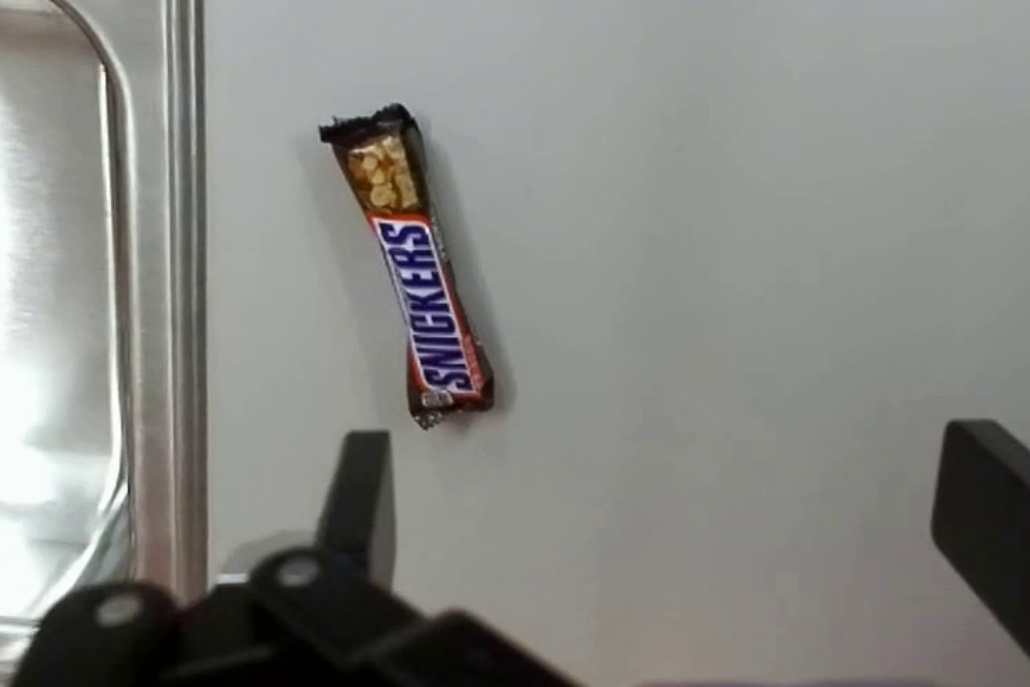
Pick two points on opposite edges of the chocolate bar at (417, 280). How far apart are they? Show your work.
True size ≈ 12.2 cm
Endpoints: (363, 116), (460, 410)
Size in pixels = √((460 − 363)² + (410 − 116)²) = 310 px
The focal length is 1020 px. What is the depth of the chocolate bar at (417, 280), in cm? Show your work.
Distance from the camera = focal length × true size ÷ size in pixels = 1020 × 12.2 ÷ 310 = 40.1 cm
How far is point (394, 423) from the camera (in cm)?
44.7
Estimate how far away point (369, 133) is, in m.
0.38
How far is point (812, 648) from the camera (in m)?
0.49
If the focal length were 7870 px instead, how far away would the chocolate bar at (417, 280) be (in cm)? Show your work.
Distance from the camera = focal length × true size ÷ size in pixels = 7870 × 12.2 ÷ 310 = 309.7 cm
